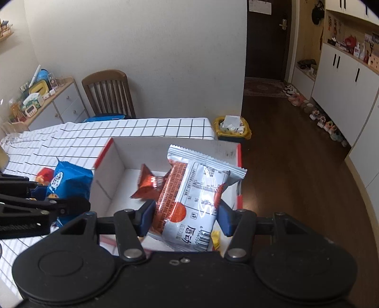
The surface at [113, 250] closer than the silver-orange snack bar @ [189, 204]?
No
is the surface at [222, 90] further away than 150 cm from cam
No
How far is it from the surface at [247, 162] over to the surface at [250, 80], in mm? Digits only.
1743
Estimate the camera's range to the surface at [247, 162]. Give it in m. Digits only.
1.396
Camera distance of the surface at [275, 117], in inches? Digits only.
71.0
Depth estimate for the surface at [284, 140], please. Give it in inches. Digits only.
60.9
